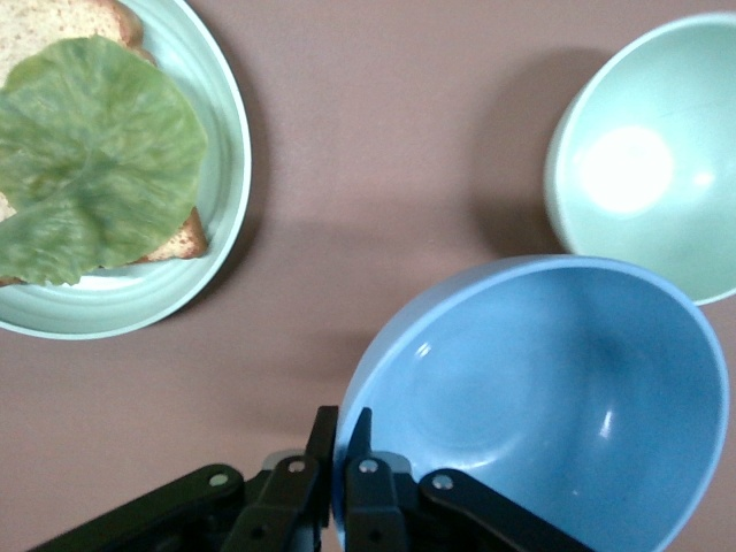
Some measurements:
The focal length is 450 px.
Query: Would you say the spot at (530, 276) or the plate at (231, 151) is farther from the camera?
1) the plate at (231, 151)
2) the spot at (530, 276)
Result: 1)
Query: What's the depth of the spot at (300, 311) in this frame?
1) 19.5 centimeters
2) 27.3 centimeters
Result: 2)
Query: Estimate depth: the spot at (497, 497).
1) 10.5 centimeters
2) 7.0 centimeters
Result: 1)
